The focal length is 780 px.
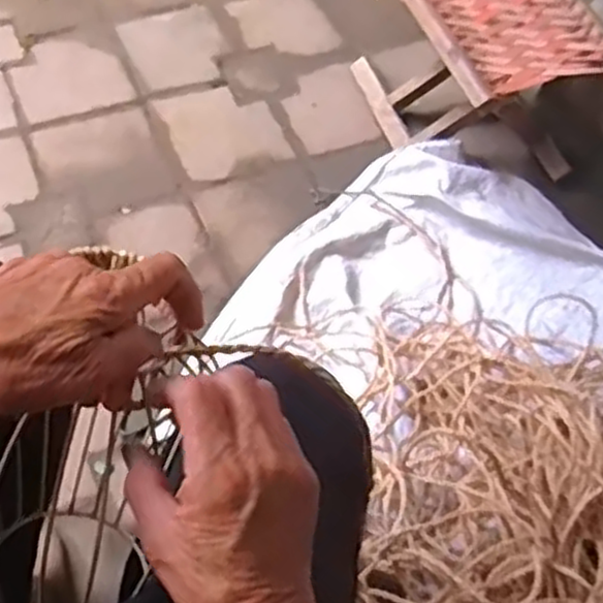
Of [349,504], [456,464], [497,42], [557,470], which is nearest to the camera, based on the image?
[349,504]

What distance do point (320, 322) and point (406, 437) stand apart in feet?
0.631

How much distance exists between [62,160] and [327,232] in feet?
1.419

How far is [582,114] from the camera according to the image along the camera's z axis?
1.333 metres

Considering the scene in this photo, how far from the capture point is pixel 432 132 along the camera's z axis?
128.9 cm

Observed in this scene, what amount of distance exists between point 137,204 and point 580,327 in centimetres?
68.6

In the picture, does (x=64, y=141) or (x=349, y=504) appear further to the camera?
(x=64, y=141)

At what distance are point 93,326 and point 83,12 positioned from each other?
122.3 centimetres

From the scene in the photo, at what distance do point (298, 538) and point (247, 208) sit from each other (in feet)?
2.880

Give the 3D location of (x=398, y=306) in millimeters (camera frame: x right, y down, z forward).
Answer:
(134, 6, 1144)

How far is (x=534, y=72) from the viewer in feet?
3.681

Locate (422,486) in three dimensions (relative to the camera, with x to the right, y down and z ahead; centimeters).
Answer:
(14.2, 22.3, 97.3)

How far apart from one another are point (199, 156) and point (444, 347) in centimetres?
48.8

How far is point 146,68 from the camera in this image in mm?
1323

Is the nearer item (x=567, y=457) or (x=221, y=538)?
(x=221, y=538)

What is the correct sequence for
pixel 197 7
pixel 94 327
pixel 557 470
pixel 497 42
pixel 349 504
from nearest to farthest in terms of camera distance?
1. pixel 94 327
2. pixel 349 504
3. pixel 557 470
4. pixel 497 42
5. pixel 197 7

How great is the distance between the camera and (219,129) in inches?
50.47

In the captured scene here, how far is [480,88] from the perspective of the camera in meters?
1.087

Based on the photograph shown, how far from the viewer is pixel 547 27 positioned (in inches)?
46.55

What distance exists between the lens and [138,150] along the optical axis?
4.018 feet

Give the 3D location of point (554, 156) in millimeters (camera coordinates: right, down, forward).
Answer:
(418, -245, 1367)

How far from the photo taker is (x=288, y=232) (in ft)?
3.867
